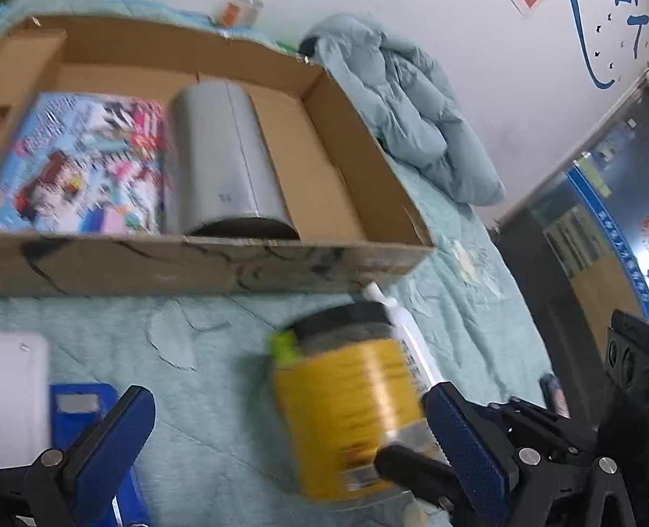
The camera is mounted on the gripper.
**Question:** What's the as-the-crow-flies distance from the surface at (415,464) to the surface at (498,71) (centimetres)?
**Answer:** 152.1 centimeters.

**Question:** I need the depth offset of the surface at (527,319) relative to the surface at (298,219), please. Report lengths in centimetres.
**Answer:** 23.2 centimeters.

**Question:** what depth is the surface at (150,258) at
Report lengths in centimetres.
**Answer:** 16.1 centimeters.

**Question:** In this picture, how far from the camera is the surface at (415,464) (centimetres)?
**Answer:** 12.4 centimeters.

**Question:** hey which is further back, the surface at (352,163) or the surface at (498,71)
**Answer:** The surface at (498,71).

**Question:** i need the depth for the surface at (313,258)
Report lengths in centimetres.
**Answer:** 22.4 centimeters.

